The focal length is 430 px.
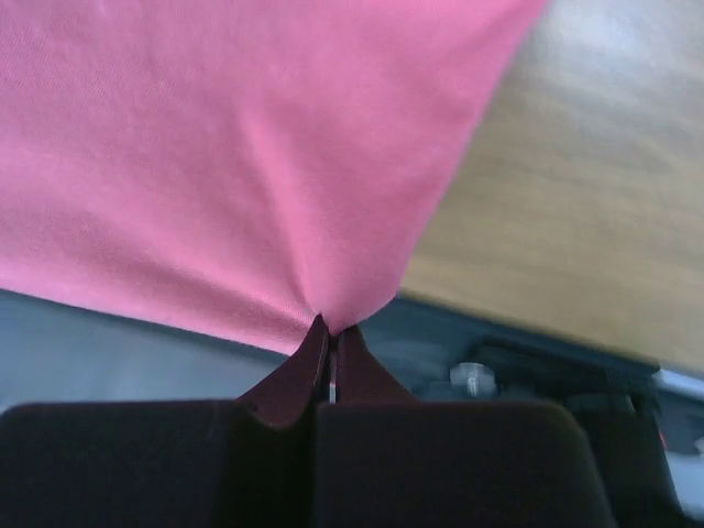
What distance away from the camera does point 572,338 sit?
25.1cm

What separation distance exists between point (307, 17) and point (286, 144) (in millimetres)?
45

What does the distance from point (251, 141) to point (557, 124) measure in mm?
114

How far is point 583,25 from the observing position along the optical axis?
130 mm

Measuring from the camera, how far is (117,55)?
0.15 metres

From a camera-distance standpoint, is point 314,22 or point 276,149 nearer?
point 314,22

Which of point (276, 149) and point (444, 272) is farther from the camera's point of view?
point (444, 272)

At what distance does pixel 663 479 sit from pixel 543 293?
132 mm

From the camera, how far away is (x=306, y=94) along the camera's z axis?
0.507 feet

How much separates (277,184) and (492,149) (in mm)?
85

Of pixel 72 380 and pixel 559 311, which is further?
pixel 72 380

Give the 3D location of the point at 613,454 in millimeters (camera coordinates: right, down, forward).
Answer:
(147, 107, 243)

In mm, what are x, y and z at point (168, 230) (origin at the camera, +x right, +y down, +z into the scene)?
(-81, -16, 187)

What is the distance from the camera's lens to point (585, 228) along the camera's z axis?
189 mm

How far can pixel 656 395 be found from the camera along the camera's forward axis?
0.27 meters

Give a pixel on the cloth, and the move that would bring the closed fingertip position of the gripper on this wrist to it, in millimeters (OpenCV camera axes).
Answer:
(242,154), offset (-38, -63, 19)

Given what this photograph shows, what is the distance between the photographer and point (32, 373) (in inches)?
18.09

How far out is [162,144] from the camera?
173 mm
